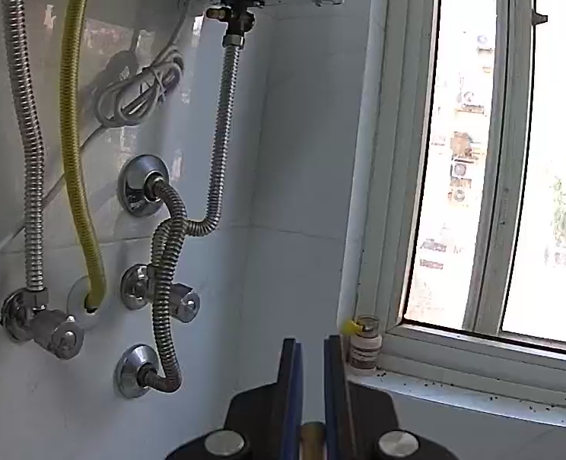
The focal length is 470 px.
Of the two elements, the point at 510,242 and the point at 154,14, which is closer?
the point at 154,14

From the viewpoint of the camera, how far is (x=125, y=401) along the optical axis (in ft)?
1.606

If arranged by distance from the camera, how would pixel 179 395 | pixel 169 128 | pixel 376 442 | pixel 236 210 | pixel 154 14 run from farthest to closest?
pixel 236 210, pixel 179 395, pixel 169 128, pixel 154 14, pixel 376 442

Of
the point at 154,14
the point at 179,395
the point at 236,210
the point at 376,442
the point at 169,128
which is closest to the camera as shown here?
the point at 376,442

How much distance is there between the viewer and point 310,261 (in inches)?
24.90

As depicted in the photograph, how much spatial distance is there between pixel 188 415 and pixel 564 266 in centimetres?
57.3

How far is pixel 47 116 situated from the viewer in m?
0.349

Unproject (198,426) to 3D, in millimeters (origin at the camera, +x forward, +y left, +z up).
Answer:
(623, 125, -280)

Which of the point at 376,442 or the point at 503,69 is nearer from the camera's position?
the point at 376,442

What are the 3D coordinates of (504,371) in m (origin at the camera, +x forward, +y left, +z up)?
(0.578, -0.307, -0.197)

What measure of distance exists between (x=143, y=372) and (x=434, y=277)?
0.425m

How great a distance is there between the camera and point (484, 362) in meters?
0.593

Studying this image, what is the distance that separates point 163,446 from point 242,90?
0.484 m

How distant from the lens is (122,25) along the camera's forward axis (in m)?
0.398

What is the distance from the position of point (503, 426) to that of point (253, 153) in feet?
1.654

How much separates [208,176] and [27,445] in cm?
37.3

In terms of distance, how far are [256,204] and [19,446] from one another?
445 mm

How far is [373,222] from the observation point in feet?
2.142

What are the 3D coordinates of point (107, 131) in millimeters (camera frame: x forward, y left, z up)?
(417, 167, 93)

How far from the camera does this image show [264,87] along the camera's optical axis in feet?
2.107

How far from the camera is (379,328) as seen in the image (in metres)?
0.668

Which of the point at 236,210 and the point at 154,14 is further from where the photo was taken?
the point at 236,210

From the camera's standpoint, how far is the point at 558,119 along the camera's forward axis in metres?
0.574
